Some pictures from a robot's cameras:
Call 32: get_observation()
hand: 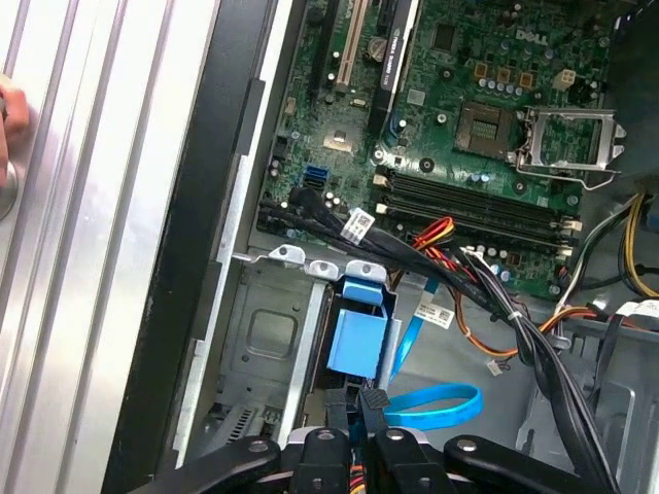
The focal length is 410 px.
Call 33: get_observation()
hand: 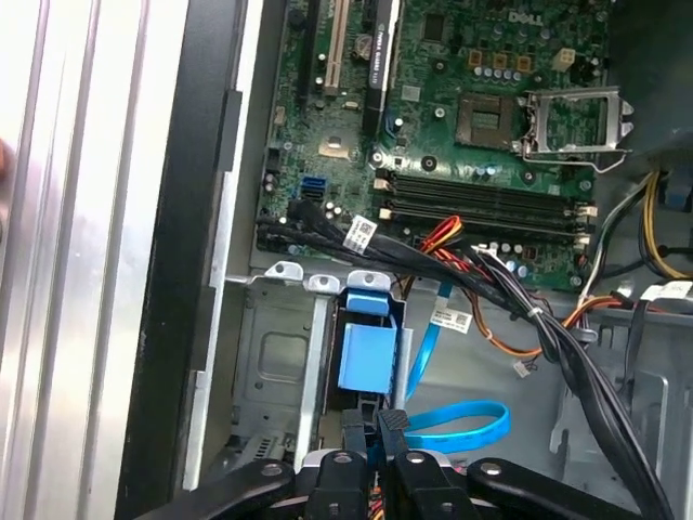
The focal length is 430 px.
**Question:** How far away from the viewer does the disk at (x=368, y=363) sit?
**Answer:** about 17.3 cm

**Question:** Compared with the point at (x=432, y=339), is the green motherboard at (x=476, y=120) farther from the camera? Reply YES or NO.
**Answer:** YES

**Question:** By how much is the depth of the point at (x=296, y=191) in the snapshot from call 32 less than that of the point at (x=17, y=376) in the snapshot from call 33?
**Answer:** 4.9 cm

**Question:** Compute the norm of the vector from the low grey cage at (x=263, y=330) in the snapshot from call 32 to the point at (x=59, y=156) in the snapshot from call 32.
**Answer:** about 22.1 cm

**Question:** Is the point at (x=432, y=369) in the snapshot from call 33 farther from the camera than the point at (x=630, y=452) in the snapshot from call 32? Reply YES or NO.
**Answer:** YES

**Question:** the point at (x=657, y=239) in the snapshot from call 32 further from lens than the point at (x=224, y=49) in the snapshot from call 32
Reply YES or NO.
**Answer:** YES

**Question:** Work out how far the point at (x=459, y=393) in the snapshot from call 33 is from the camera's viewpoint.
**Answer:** about 32.8 cm

